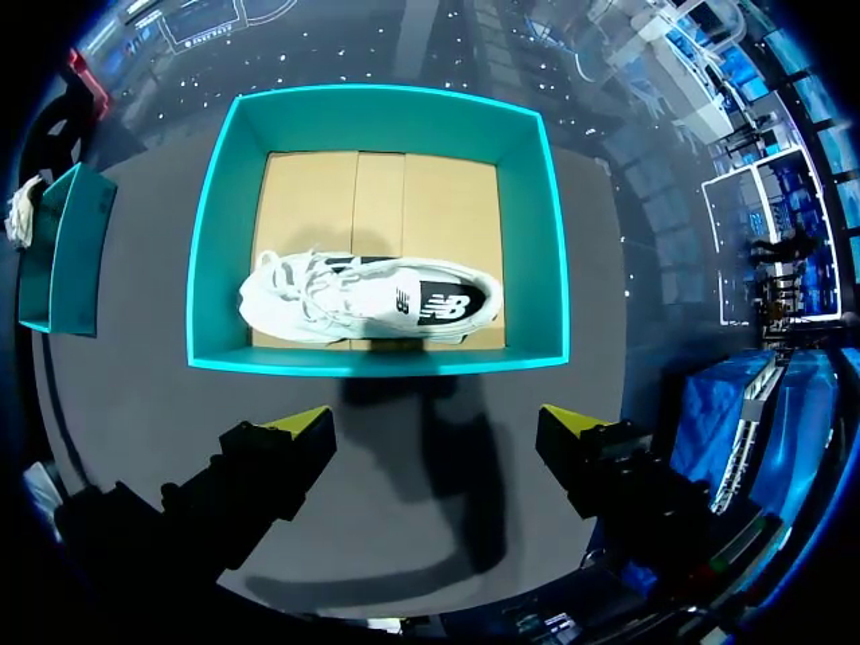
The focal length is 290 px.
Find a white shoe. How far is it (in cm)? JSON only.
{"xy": [368, 300], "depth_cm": 26.7}
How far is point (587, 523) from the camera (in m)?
0.427
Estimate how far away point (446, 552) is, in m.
0.362
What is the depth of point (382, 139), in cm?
33.5
